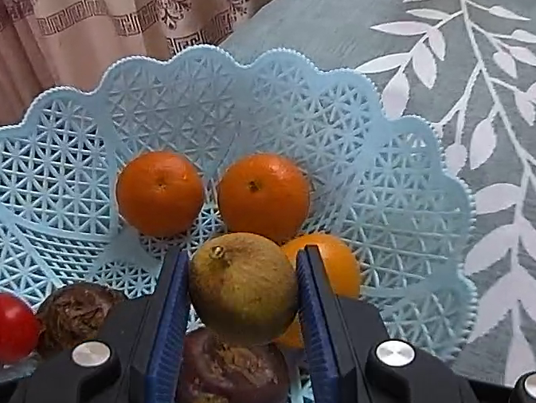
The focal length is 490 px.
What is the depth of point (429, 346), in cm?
13.1
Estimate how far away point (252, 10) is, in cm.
77.9
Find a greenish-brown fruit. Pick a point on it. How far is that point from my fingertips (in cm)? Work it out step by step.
Where the fingertips would meet: at (247, 271), depth: about 12.9 cm
Greenish-brown fruit: at (243, 288), depth: about 10.4 cm
Forward = object depth - fingertip depth = 10.4 - 12.9 = -2.5 cm
Right of the fingertips: about -0.1 cm
Down from the fingertips: about -0.3 cm
Straight-line distance = sqrt(forward^2 + right^2 + down^2) = sqrt((-2.5)^2 + (-0.1)^2 + (-0.3)^2) = 2.5 cm
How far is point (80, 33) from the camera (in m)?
1.192
